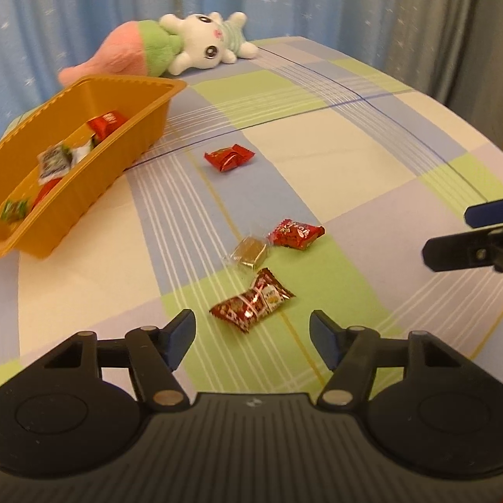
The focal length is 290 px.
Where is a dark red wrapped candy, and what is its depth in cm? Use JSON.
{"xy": [251, 305], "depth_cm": 19.3}
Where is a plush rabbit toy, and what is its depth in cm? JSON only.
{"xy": [183, 42], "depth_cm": 42.0}
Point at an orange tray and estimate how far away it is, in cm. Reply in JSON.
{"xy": [79, 185], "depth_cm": 23.0}
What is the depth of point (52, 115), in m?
0.311
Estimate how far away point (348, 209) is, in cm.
26.1
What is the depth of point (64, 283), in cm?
21.8
